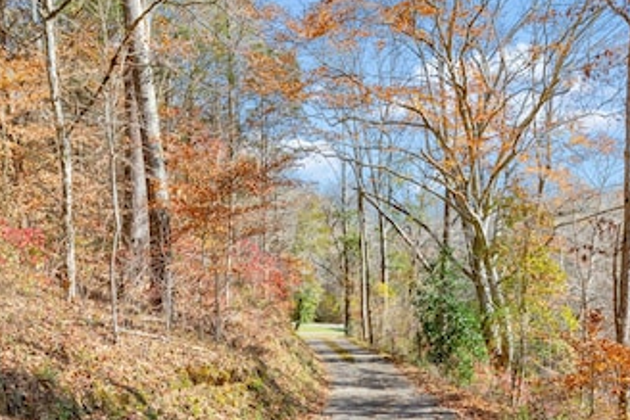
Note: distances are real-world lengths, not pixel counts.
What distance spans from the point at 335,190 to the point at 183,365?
26.8 meters

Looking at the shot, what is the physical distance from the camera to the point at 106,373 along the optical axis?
6.89 metres

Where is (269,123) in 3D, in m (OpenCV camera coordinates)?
(-1.46, -2.81, 17.78)

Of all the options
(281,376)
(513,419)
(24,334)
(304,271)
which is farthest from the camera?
(304,271)

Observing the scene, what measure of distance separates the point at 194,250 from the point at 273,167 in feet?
8.01

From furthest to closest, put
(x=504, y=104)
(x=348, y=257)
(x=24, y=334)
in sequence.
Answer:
(x=348, y=257), (x=504, y=104), (x=24, y=334)

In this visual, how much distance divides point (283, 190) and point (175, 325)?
22.9 feet

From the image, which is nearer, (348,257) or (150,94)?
(150,94)

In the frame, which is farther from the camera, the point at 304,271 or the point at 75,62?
the point at 304,271

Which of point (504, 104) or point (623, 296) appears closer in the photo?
point (623, 296)

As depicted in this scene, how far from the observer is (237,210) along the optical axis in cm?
1081

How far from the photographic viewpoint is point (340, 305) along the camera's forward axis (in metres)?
39.7

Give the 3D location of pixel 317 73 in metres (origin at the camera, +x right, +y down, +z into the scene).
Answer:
(0.12, -3.78, 15.12)

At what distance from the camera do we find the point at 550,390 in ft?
35.9

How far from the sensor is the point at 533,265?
12570 millimetres

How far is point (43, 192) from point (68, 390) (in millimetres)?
7931

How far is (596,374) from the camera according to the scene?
9483 mm

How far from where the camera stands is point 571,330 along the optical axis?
1538 cm

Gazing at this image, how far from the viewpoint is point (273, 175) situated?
39.3 feet

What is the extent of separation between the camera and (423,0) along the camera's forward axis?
1405cm

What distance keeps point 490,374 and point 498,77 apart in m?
8.46

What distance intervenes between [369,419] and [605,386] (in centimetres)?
472

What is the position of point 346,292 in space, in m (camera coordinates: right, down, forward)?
(2.14, 5.52, 34.08)
